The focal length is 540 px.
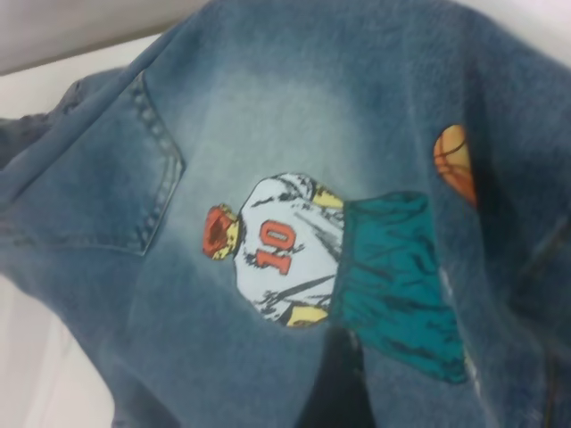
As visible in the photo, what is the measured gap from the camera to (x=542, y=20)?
230 millimetres

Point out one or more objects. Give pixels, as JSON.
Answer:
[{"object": "basketball", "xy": [455, 160]}]

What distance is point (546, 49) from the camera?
22.6cm

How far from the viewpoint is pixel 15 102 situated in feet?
2.066
